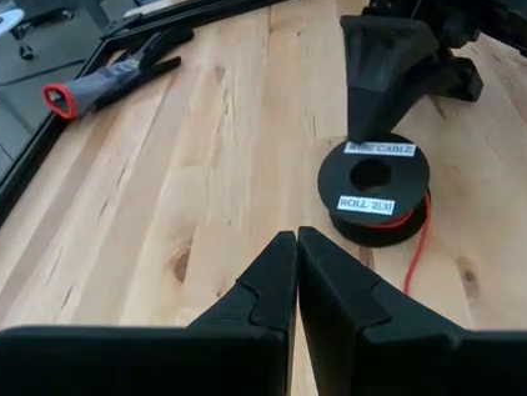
Q: Does the small black spool seen at x=374, y=190 lie closer than 90 mm to the tips of the claw?
A: no
